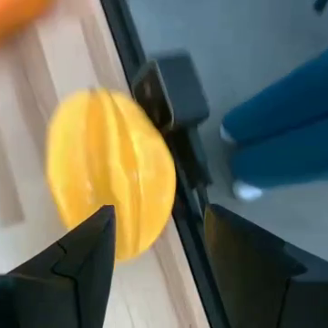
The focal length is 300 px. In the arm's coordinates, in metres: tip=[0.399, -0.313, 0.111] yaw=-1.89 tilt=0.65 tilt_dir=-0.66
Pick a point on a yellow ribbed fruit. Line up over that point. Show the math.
Yellow ribbed fruit: pixel (110, 173)
Where the gripper would land: (129, 227)
Error right in the image ≈ -0.011 m
Error up in the image ≈ 0.027 m
Image right, in the arm's axes = (cos(yaw), sin(yaw)) = (cos(-1.89), sin(-1.89)) = (-0.314, -0.949)
Image up, in the arm's axes = (-sin(yaw), cos(yaw)) = (0.949, -0.314)
Move = error right × image right + error up × image up = -0.011 × (-0.314, -0.949) + 0.027 × (0.949, -0.314) = (0.029, 0.002) m
New position = tip + move = (0.399, -0.313) + (0.029, 0.002) = (0.428, -0.311) m
Length of the move = √(0.029² + 0.002²) = 0.029 m
Lined up before moving (within 0.02 m)? 0.029 ≥ 0.02, so no
